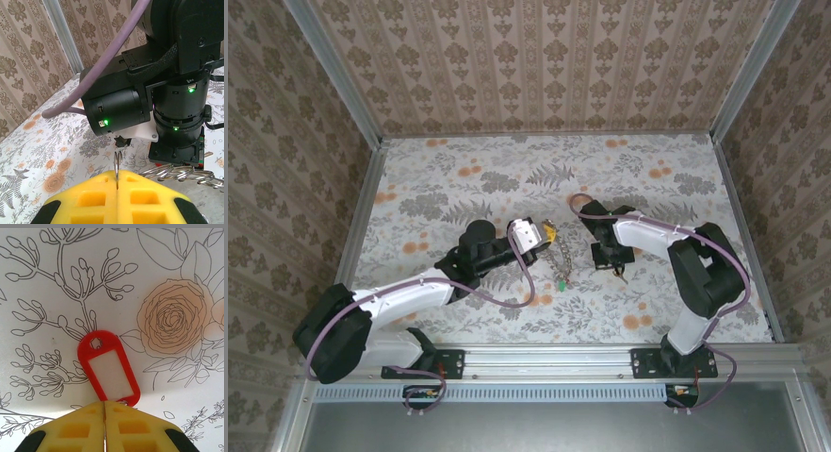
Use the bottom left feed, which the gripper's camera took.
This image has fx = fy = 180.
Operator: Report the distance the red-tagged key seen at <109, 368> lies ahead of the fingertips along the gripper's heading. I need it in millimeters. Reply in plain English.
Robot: The forward distance from the fingertips along the gripper's axis to the red-tagged key seen at <109, 368> is 9 mm.
